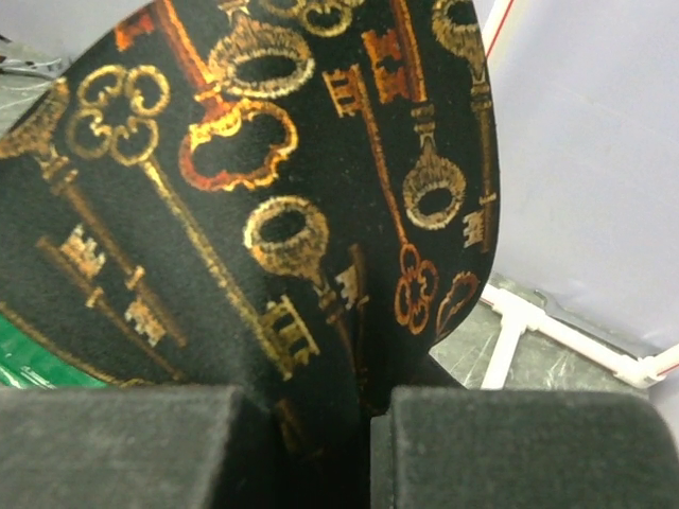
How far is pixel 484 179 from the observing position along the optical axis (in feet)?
0.320

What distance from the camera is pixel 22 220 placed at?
79 millimetres

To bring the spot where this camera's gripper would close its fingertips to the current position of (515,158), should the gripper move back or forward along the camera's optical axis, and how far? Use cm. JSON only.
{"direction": "forward", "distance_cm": 37.6}

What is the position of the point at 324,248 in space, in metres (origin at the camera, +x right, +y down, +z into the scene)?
(-0.002, -0.001, 0.075)

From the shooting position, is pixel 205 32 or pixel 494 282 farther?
pixel 494 282

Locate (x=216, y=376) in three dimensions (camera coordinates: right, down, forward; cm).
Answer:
(-1.8, 1.8, 7.2)

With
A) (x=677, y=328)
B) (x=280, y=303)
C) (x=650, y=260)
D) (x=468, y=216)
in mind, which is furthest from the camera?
(x=677, y=328)

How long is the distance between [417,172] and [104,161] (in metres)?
0.053

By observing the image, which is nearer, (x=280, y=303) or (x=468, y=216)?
(x=280, y=303)

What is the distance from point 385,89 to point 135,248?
0.049 metres

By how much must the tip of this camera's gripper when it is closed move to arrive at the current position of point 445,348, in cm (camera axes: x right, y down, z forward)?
(12.8, 10.5, 44.6)

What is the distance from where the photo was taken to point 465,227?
97 millimetres

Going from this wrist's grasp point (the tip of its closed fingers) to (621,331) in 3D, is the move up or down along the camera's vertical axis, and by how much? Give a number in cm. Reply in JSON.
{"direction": "down", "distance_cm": 9.6}

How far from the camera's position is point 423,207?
9.0cm

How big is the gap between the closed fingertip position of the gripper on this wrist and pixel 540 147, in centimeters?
43.2

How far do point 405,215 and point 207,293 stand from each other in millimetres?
38

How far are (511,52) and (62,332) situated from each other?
1.537 ft

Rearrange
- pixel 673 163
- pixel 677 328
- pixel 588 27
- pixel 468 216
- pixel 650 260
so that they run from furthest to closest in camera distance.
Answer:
pixel 677 328 → pixel 650 260 → pixel 673 163 → pixel 588 27 → pixel 468 216

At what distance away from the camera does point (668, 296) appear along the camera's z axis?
54.9 centimetres

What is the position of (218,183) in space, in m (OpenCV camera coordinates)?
(-0.018, -0.011, 0.071)

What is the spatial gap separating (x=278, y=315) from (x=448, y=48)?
60mm

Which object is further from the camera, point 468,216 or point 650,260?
point 650,260

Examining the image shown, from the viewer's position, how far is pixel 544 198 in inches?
21.38

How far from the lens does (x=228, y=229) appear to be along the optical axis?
0.071 m

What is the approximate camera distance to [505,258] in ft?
2.130

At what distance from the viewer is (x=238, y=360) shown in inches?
2.78
